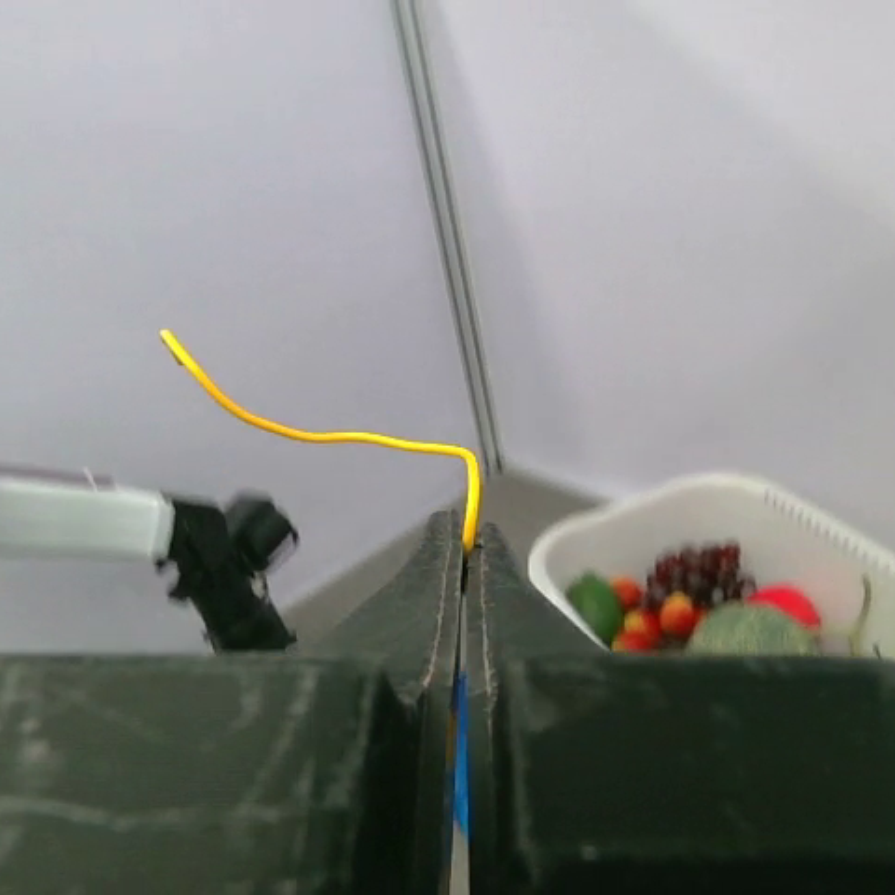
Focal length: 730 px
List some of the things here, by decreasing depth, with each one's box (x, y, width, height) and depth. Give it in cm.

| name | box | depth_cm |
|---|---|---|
| purple grape bunch | [645, 541, 110, 69] | 78.6 |
| red fruit | [610, 576, 33, 36] | 78.0 |
| green avocado | [567, 572, 56, 73] | 75.0 |
| red fruit | [623, 610, 39, 37] | 74.6 |
| red fruit | [658, 593, 43, 47] | 73.8 |
| red fruit | [746, 584, 76, 44] | 72.3 |

